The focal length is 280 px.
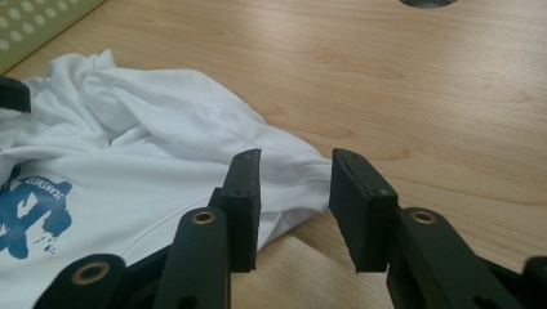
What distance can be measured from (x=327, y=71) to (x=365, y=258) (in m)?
0.156

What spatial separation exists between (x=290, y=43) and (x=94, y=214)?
184 mm

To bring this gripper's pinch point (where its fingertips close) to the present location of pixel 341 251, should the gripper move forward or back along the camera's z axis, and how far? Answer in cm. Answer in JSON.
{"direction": "forward", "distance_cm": 1.9}

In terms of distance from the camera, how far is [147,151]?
0.541 feet

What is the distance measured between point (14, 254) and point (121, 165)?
2.58 inches

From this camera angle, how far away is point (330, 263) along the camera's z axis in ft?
0.425

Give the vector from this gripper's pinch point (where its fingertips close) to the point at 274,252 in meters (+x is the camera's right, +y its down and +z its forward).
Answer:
(-0.008, 0.042, 0.024)

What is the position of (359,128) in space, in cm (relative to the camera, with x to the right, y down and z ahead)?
(5.2, -1.6, 16.9)

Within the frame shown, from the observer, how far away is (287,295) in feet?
0.412

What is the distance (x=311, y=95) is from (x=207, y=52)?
11.2cm

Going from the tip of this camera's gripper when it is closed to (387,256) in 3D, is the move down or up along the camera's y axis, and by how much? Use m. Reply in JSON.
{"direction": "down", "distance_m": 0.021}

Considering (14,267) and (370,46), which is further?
(370,46)

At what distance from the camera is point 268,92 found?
0.202m

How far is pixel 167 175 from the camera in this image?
0.150 meters

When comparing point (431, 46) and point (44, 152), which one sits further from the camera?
point (431, 46)

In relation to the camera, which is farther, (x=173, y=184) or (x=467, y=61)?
(x=467, y=61)

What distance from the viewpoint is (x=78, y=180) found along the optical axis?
0.164 metres

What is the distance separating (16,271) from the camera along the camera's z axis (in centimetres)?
13.6

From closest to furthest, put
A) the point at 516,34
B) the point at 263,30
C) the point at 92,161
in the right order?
the point at 92,161 → the point at 516,34 → the point at 263,30

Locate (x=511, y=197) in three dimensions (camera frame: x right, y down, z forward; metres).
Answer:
(0.111, 0.020, 0.130)

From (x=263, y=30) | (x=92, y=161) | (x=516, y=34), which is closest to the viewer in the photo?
(x=92, y=161)

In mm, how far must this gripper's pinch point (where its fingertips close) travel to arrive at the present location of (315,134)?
66

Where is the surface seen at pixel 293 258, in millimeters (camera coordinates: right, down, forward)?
(10, 50, 134)

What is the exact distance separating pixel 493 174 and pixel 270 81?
0.146 metres

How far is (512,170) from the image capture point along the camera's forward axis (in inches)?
5.38

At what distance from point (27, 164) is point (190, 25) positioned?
0.611 ft

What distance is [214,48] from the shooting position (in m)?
0.247
